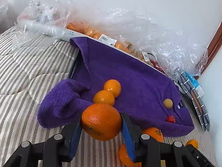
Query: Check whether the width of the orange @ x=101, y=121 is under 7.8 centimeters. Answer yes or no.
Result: yes
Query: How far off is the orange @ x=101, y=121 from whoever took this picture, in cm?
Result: 10 centimeters
